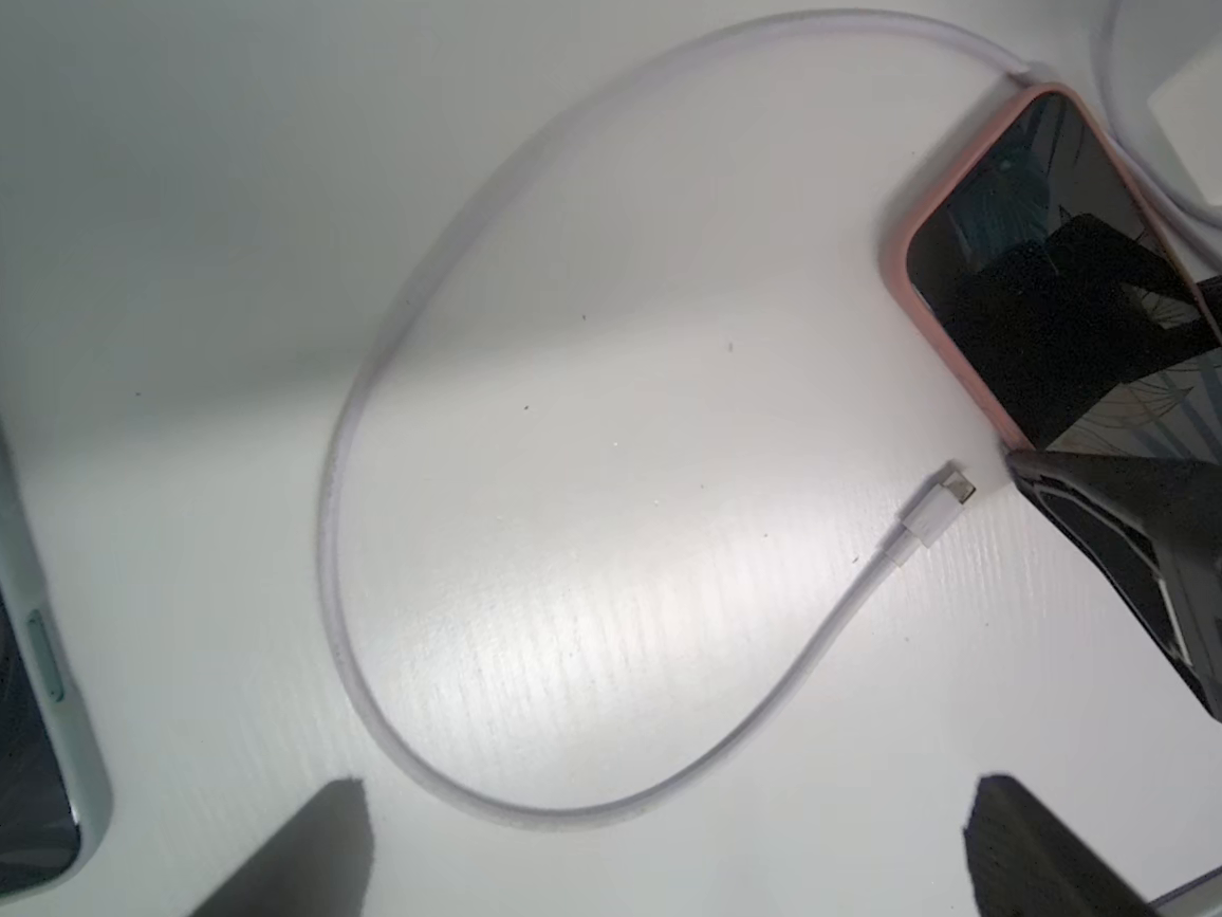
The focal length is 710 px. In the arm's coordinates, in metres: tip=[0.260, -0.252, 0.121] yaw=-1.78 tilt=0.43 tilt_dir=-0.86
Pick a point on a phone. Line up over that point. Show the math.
Phone: pixel (1031, 267)
Spot straight below the gripper: (564, 545)
Error right in the image ~ 0.135 m
Error up in the image ~ 0.072 m
Image right, in the arm's axes = (cos(yaw), sin(yaw)) = (cos(-1.78), sin(-1.78)) = (-0.208, -0.978)
Image up, in the arm's axes = (-sin(yaw), cos(yaw)) = (0.978, -0.208)
Move = error right * image right + error up * image up = 0.135 * (-0.208, -0.978) + 0.072 * (0.978, -0.208) = (0.042, -0.147) m
Target = tip + move = (0.260, -0.252) + (0.042, -0.147) = (0.302, -0.399) m
Distance to move = sqrt(0.042**2 + (-0.147)**2) = 0.153 m
Lined up before moving (within 0.02 m)? 0.153 >= 0.02, so no
